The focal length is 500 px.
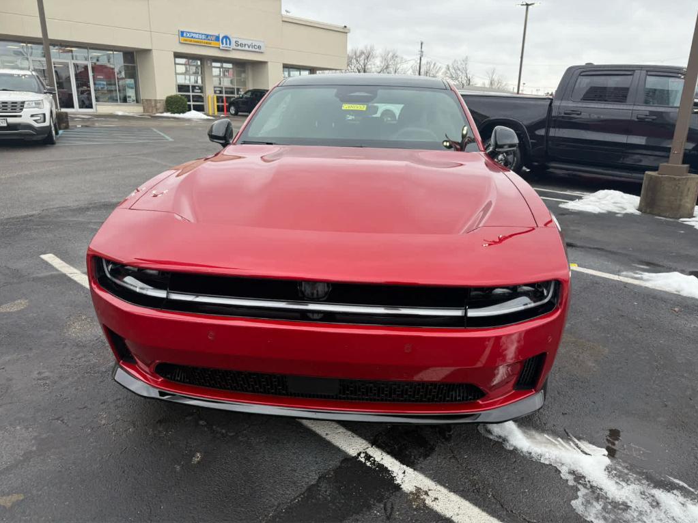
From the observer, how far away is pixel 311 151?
287cm

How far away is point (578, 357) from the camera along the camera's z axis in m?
2.97

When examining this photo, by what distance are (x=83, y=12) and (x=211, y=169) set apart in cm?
2858

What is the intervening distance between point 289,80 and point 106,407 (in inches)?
109

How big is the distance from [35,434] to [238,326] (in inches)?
47.7

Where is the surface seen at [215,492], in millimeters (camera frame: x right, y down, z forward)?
(-496, 859, 1872)

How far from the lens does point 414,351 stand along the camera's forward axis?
1666mm

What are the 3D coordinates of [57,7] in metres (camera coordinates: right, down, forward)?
(-14.16, -12.33, 24.48)

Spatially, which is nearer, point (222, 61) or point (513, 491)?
point (513, 491)

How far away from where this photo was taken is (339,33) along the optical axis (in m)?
37.1

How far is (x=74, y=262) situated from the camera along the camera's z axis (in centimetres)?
436

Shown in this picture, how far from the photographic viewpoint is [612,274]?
447 centimetres

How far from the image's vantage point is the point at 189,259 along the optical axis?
5.69 ft

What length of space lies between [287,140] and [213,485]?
2.05 m

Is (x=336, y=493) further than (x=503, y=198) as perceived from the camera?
No

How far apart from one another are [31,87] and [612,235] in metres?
12.9

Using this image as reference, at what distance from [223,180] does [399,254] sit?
1.03 meters

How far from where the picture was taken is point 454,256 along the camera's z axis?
1.73m

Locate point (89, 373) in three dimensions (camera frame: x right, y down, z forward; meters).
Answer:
(-1.36, 0.59, 2.65)

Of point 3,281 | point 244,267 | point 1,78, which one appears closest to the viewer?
point 244,267

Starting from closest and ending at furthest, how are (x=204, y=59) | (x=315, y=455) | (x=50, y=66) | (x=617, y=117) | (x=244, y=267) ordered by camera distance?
(x=244, y=267)
(x=315, y=455)
(x=617, y=117)
(x=50, y=66)
(x=204, y=59)

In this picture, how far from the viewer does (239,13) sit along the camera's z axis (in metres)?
31.1

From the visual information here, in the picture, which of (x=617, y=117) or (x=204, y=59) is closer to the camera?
(x=617, y=117)
